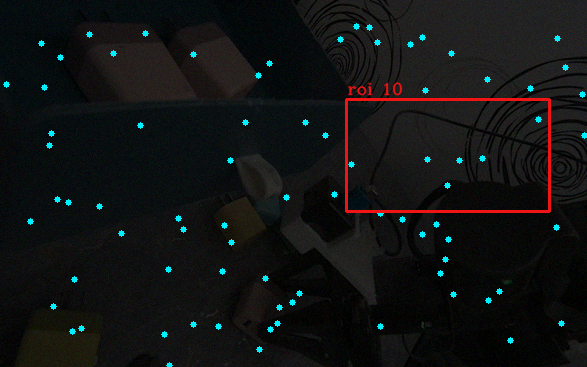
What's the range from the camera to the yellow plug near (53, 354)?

200 mm

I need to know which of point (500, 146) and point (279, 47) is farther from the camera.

point (500, 146)

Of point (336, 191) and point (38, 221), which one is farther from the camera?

point (336, 191)

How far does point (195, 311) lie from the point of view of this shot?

297 mm

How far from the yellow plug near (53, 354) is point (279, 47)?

238 mm

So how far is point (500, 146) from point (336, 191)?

574 mm

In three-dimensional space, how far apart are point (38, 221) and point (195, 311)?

216 mm

